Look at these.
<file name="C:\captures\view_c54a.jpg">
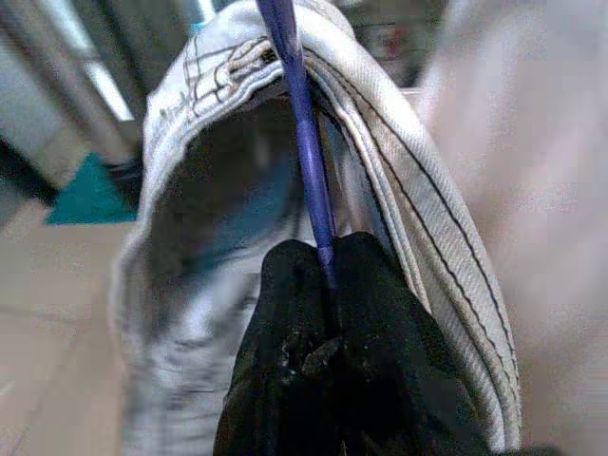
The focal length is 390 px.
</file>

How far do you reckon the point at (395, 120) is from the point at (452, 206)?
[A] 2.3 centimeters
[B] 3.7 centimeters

A

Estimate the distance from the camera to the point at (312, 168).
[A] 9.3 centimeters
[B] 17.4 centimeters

A

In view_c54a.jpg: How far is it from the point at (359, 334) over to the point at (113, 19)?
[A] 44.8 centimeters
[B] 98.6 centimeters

B

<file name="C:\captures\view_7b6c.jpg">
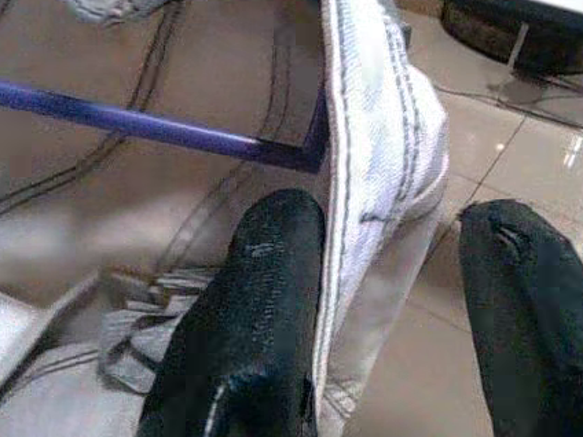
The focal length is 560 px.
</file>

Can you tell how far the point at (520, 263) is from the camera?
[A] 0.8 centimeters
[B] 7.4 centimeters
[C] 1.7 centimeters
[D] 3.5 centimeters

B

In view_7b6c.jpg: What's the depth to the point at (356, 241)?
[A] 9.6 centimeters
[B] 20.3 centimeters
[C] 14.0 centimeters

A

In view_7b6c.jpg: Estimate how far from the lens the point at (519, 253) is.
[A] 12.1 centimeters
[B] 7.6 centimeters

B

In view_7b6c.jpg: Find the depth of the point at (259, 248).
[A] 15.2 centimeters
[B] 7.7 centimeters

B

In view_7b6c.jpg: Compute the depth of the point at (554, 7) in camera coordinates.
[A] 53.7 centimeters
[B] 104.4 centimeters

A

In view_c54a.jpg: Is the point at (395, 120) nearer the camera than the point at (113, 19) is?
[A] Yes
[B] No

A

